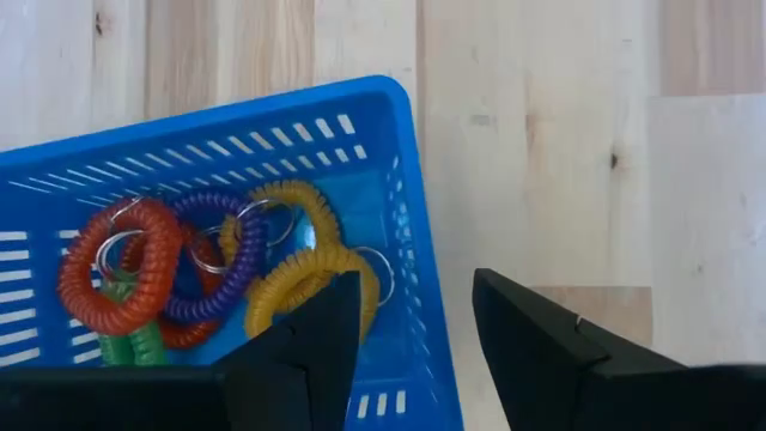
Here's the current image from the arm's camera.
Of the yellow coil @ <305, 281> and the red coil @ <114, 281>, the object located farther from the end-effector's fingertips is the red coil.
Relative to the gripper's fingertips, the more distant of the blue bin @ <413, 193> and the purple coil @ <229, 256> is the purple coil.
